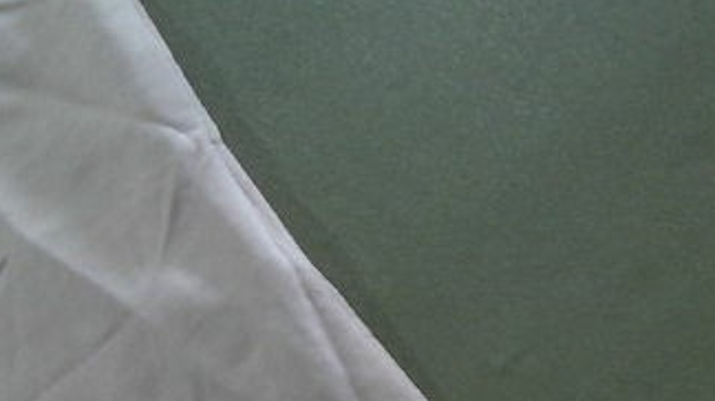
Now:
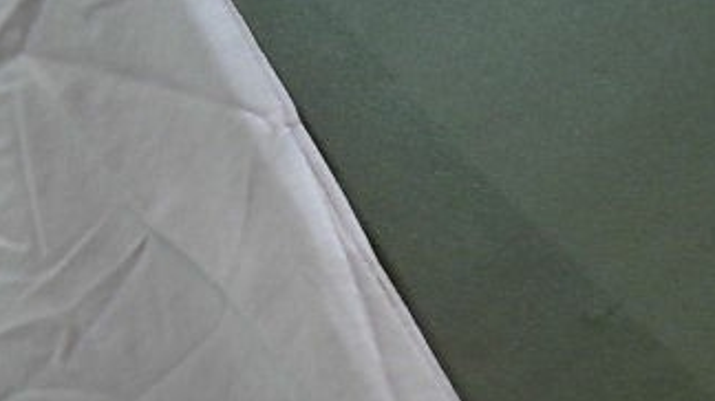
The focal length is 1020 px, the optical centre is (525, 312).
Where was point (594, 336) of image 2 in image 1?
[497, 385]
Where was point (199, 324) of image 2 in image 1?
[56, 360]
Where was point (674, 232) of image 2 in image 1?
[591, 270]
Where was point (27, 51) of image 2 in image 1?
out of view
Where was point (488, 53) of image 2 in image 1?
[396, 68]
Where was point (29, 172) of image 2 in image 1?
out of view
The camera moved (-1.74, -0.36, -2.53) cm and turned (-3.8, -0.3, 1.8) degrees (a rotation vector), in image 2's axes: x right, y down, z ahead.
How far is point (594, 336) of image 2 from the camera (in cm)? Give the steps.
Same point in image 1: (497, 385)
Lens distortion: small
Without the rotation = (497, 385) rotated by (3.8, 0.3, -1.8) degrees = (504, 318)
Disparity in x = 504 - 594 = -90 px
Pixels from centre = 504 - 525 = -21 px
Depth = (focal length * move right - pixels from centre * move ahead) / disparity = (1020 * (-1.74) - (-21) * (-2.53)) / (-90) = (-1774.8 - 53.13) / (-90) = -1827.93 / (-90) = 20.3 cm
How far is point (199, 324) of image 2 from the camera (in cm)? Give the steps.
Same point in image 1: (56, 360)
Lens distortion: small
Without the rotation = (56, 360) rotated by (3.8, 0.3, -1.8) degrees = (64, 307)
Disparity in x = 64 - 199 = -135 px
Pixels from centre = 64 - 525 = -461 px
Depth = (focal length * move right - pixels from centre * move ahead) / disparity = (1020 * (-1.74) - (-461) * (-2.53)) / (-135) = (-1774.8 - 1166.33) / (-135) = -2941.13 / (-135) = 21.8 cm
